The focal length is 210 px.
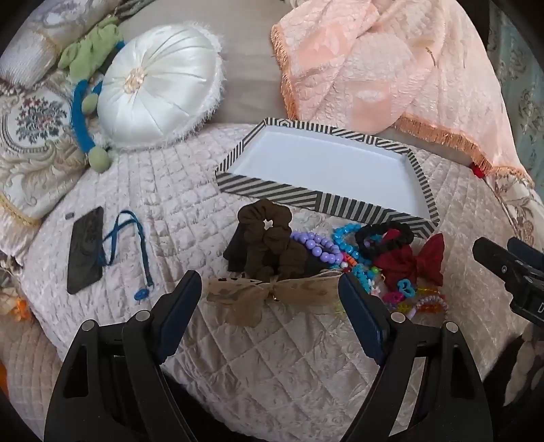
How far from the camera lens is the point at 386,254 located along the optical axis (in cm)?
19.8

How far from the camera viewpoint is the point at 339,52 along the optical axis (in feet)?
1.154

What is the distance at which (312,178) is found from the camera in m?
0.327

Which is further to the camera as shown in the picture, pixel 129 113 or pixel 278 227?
pixel 129 113

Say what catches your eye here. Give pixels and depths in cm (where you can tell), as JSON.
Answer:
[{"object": "tan spotted bow", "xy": [272, 292], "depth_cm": 16.7}, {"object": "black phone", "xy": [84, 252]}, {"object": "peach fringed blanket", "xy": [391, 68], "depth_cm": 34.0}, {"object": "striped tray", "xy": [278, 191], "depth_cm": 27.4}, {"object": "white round cushion", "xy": [160, 87], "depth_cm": 35.3}, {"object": "brown scrunchie", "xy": [268, 231], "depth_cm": 17.7}]

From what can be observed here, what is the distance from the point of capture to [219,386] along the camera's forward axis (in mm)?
143

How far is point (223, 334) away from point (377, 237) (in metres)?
0.197

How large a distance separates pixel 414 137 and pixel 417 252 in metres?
0.392

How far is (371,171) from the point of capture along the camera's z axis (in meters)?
0.346

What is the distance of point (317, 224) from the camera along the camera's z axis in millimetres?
265

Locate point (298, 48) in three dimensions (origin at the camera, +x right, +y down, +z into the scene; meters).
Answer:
(0.070, -0.419, 0.372)

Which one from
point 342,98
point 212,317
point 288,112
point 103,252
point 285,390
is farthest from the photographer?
point 288,112

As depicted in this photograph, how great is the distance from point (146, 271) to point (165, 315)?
171mm

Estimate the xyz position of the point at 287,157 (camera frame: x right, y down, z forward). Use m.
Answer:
(0.032, -0.120, 0.371)

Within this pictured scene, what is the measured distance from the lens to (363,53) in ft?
1.145

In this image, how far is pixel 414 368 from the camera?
13.3 centimetres

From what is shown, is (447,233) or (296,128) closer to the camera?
(447,233)

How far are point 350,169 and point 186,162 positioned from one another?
0.308 metres
